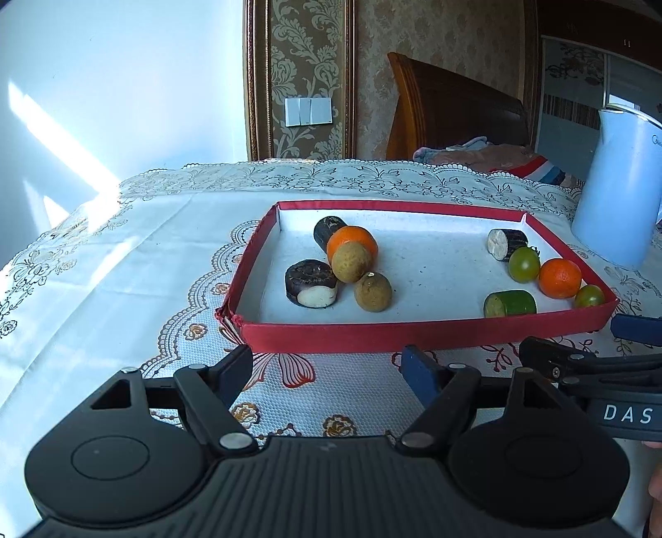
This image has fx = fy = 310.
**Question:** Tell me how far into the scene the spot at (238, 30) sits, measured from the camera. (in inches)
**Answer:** 24.4 in

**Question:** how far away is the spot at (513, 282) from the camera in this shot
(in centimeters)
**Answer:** 26.0 cm

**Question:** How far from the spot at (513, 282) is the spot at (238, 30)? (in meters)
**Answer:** 0.867 m

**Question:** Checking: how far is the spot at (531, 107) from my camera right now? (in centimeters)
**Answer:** 218.5 cm

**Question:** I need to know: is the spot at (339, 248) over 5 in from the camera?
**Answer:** yes

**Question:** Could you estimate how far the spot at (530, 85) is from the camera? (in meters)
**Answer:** 1.995 m

